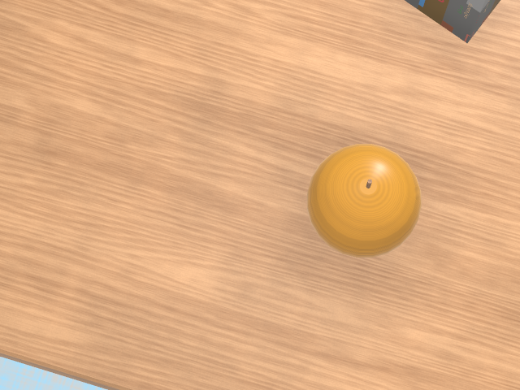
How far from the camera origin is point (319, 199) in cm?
70.5

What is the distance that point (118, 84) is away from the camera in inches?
30.61

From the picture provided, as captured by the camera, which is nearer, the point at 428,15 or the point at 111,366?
the point at 111,366

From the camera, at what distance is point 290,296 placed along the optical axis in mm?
741

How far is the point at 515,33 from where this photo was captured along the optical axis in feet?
2.58

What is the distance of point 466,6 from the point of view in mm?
743

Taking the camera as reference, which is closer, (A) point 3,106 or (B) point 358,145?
(B) point 358,145

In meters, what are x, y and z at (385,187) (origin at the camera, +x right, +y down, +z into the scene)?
(0.070, -0.004, 0.697)

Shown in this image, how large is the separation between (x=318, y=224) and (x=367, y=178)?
1.61 inches

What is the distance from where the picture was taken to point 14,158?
0.76 meters

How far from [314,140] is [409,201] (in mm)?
90

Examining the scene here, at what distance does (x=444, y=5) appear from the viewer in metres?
0.76

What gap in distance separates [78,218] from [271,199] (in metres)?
0.12

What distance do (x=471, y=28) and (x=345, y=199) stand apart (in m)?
0.15

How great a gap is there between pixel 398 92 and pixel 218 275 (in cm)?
16.1

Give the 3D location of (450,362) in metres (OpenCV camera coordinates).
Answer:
(0.112, 0.098, 0.730)

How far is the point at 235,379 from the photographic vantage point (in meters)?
0.73

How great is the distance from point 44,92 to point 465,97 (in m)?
0.26

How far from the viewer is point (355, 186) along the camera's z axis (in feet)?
2.28

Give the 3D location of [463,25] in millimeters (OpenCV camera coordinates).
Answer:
(125, -104, 767)
